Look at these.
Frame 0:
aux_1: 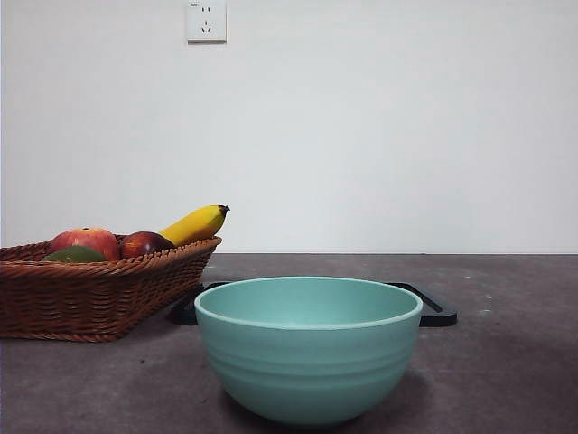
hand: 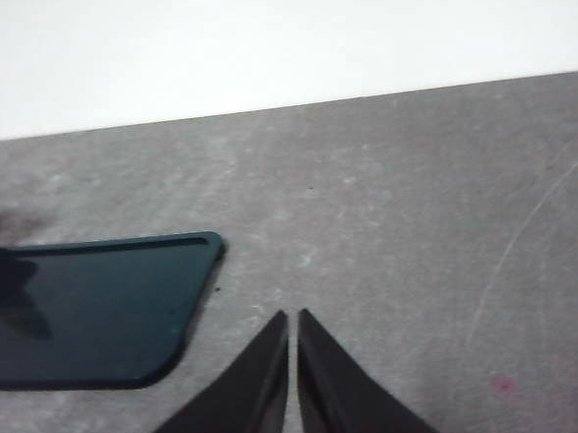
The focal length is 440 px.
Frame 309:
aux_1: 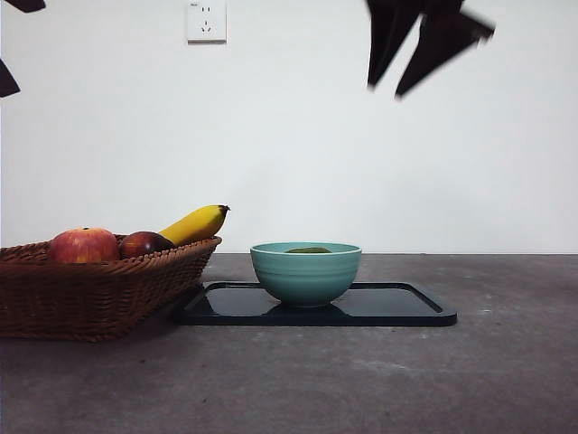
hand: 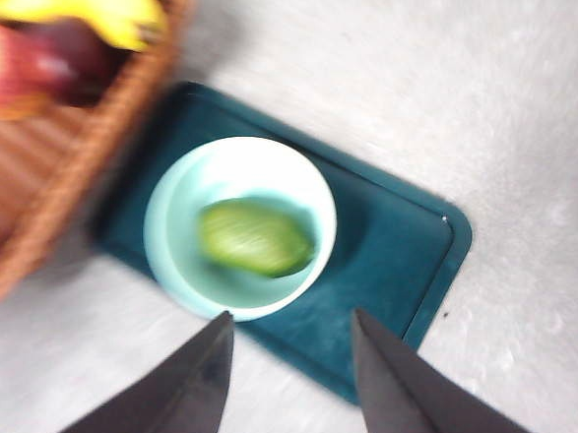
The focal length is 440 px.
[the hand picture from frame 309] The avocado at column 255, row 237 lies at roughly 28.7 cm from the camera.
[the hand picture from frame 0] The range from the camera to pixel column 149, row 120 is 74.0 cm.
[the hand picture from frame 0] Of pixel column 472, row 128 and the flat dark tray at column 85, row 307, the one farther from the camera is pixel column 472, row 128.
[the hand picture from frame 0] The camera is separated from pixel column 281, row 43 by 64.6 cm.
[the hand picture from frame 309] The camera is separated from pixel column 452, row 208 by 31.9 cm.
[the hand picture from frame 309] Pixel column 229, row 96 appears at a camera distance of 36.5 cm.
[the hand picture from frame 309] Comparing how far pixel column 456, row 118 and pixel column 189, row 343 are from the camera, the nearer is pixel column 189, row 343.
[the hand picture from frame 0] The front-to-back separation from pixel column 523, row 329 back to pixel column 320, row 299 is 5.1 cm.
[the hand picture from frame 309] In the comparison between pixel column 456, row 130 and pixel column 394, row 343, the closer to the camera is pixel column 394, row 343.
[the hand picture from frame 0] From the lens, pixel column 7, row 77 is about 73.1 cm away.
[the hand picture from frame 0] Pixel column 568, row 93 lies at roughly 55.1 cm from the camera.
